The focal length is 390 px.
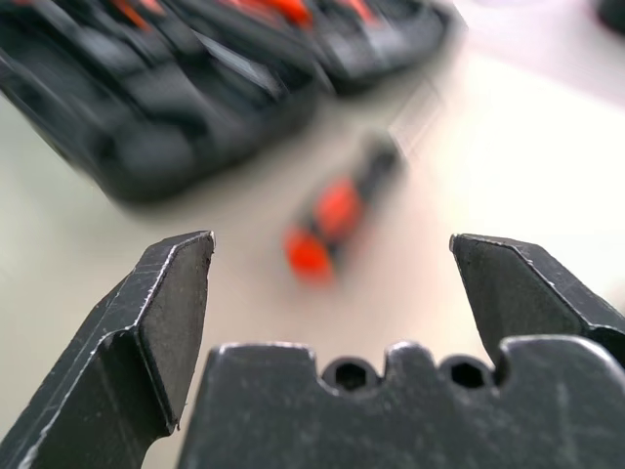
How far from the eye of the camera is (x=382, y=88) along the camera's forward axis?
0.833 feet

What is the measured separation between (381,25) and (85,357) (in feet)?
0.916

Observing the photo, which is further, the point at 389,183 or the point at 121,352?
the point at 389,183

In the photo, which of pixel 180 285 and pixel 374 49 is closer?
pixel 180 285

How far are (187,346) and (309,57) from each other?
0.653 ft

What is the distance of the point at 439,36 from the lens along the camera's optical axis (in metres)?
0.276

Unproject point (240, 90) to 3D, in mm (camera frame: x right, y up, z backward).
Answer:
(-40, 84, -229)

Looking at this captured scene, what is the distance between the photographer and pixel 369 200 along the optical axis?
17.9 centimetres

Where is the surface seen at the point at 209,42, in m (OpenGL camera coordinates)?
(-0.064, 0.123, -0.250)

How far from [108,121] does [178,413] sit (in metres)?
0.166

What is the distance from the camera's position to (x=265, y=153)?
204mm

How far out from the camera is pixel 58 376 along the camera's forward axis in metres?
0.052

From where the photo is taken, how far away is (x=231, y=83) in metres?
0.230

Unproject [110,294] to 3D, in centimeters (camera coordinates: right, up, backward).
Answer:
(-3.4, -1.1, -6.5)

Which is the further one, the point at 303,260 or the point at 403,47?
the point at 403,47

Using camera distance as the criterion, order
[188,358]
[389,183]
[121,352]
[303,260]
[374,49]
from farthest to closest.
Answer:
[374,49], [389,183], [303,260], [188,358], [121,352]

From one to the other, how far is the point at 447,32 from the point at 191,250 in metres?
0.281

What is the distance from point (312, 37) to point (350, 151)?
0.094 m

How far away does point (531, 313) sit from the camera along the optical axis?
7.0cm

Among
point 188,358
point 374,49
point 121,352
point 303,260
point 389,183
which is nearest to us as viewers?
point 121,352

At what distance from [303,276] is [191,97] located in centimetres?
11.6

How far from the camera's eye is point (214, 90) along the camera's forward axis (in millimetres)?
223

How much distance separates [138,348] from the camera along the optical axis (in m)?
0.058
